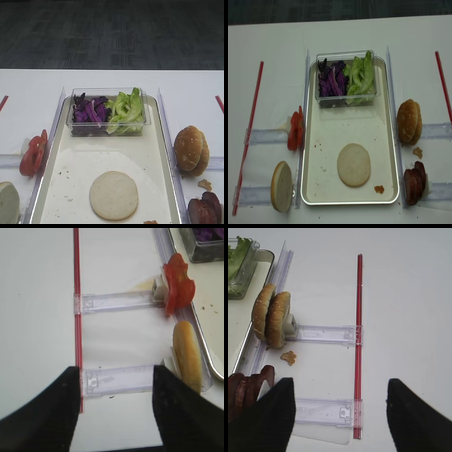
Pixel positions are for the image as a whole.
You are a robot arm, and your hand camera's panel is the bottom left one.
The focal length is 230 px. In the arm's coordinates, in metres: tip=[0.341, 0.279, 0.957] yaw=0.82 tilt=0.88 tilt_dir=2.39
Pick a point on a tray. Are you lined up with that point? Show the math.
Tray: pixel (220, 376)
Where the gripper would land if lowered vertically: (114, 425)
Error right in the image ≈ 0.139 m
Error up in the image ≈ 0.056 m
Image right, in the arm's axes = (cos(yaw), sin(yaw)) = (cos(0.82), sin(0.82)) = (0.682, 0.731)
Image up, in the arm's axes = (-sin(yaw), cos(yaw)) = (-0.731, 0.682)
Move = error right × image right + error up × image up = 0.139 × (0.682, 0.731) + 0.056 × (-0.731, 0.682) = (0.054, 0.140) m
New position = tip + move = (0.341, 0.279) + (0.054, 0.140) = (0.395, 0.419) m
Distance to move = √(0.054² + 0.140²) = 0.150 m
Lined up (within 0.02 m)? 0.150 ≥ 0.02, so no
